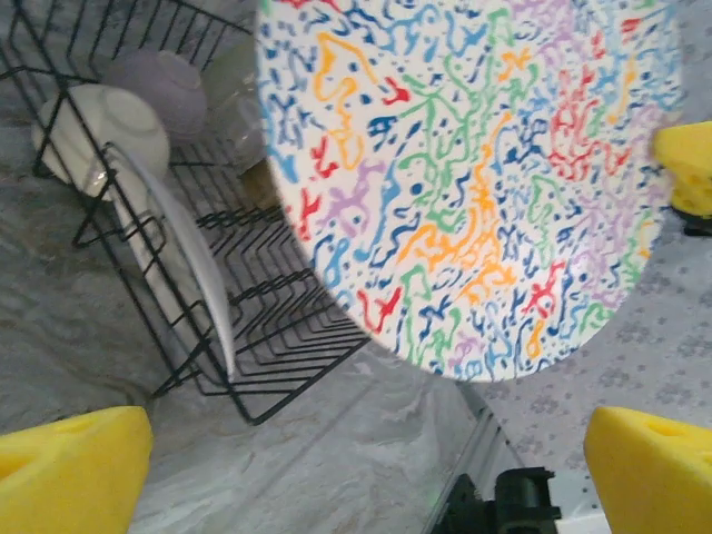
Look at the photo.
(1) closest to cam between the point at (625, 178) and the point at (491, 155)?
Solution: point at (491, 155)
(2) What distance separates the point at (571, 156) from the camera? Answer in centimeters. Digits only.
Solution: 22.4
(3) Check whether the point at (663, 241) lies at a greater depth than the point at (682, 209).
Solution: yes
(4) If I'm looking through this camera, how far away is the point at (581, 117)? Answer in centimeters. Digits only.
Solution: 22.4
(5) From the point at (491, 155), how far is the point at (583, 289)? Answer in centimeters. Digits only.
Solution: 9.6
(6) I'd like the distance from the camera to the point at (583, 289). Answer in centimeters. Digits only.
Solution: 23.6
